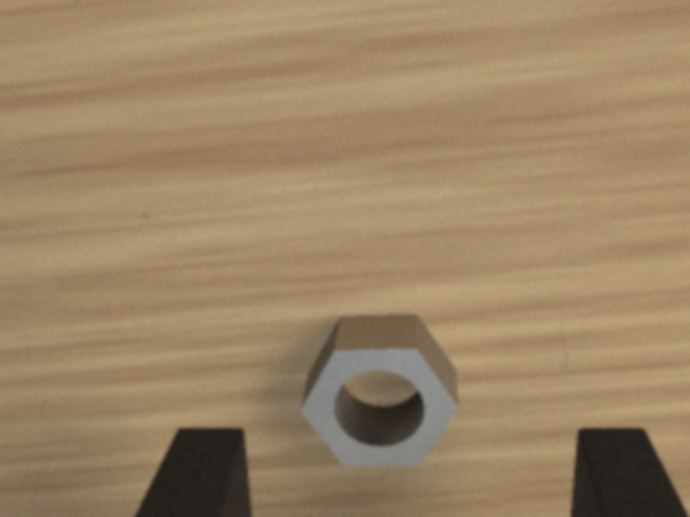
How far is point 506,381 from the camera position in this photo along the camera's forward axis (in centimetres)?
11.4

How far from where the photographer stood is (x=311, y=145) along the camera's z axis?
10.2cm

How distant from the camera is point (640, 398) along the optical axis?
0.113 meters

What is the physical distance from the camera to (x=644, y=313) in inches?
4.25

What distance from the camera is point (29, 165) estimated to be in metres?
0.106

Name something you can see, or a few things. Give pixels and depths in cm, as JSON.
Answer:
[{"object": "nut", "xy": [372, 423], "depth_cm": 11.3}]

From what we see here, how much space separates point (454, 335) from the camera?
111 millimetres

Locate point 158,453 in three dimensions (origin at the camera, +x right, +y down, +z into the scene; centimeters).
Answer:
(-2.4, 2.6, 12.2)

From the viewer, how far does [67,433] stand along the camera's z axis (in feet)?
0.400

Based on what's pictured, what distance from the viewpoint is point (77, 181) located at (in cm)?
10.7
